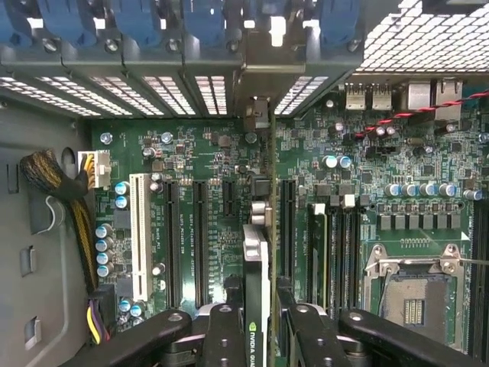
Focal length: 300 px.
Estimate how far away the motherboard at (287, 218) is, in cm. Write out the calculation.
Physical size ≈ 27.3 cm
Endpoints: (96, 208), (471, 228)
Size in pixels = √((471 - 96)² + (228 - 208)²) = 376 px
Distance from the camera = focal length × physical size / size in pixels = 300 × 27.3 / 376 = 21.8 cm
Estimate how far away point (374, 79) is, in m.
0.184
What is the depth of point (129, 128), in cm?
20.7
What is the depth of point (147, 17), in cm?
8.7
